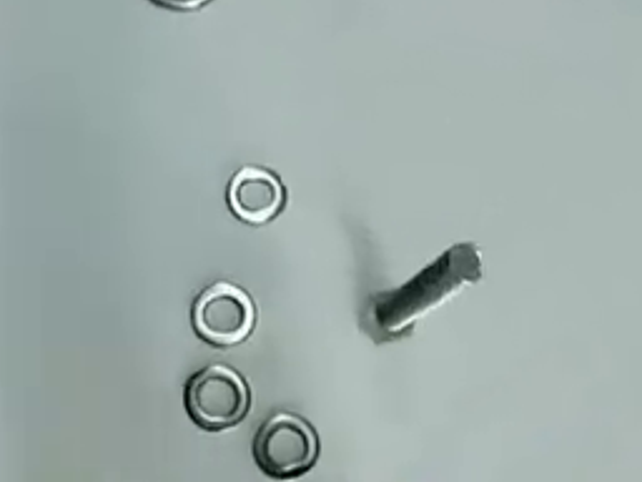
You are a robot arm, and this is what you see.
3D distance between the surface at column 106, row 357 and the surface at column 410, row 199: 11.1 cm
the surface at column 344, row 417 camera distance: 15.3 cm
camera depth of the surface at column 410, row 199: 17.9 cm
